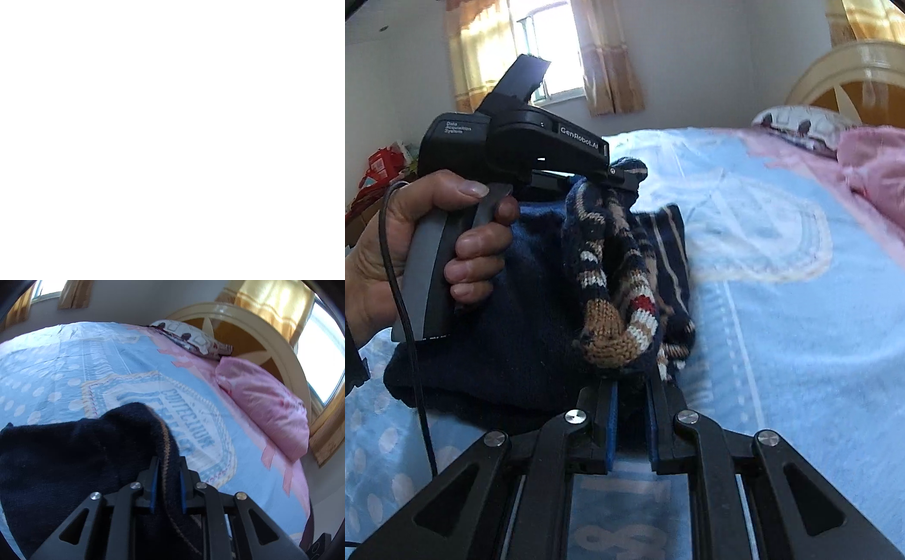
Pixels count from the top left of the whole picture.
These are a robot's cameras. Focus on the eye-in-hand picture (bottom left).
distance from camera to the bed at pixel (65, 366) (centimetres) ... 24.1
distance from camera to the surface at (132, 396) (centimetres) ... 27.0
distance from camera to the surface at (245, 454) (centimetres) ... 29.7
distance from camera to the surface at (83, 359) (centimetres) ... 28.7
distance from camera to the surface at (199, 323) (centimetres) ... 90.3
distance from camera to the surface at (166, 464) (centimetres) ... 10.9
